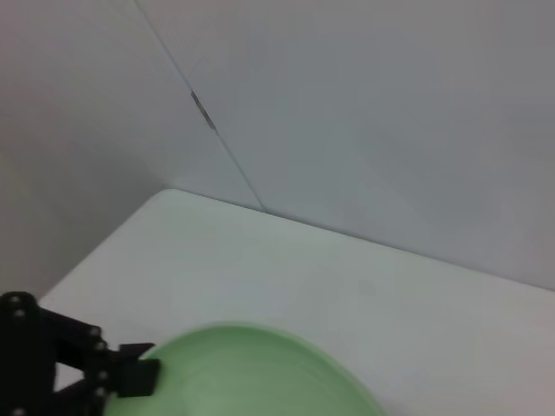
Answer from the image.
Prompt: The spot at pixel (435, 197) is how far from the camera, in centimeters? Reply in plain English.
Response: From the viewpoint of this photo, the spot at pixel (435, 197) is 50.3 centimeters away.

Prompt: Which one's further back, the spot at pixel (449, 269) or the spot at pixel (45, 354)? Reply in plain English.
Response: Of the pair the spot at pixel (449, 269) and the spot at pixel (45, 354), the one farther out is the spot at pixel (449, 269).

Prompt: From the camera, how far is the spot at pixel (515, 147), in centimeters? Reply in plain English.
Response: The distance between the camera and the spot at pixel (515, 147) comes out to 40.6 centimeters.

Prompt: How far off is the spot at pixel (234, 191) from whoever took this picture, in centimeters? Reply in plain English.
Response: The camera is separated from the spot at pixel (234, 191) by 75.9 centimeters.

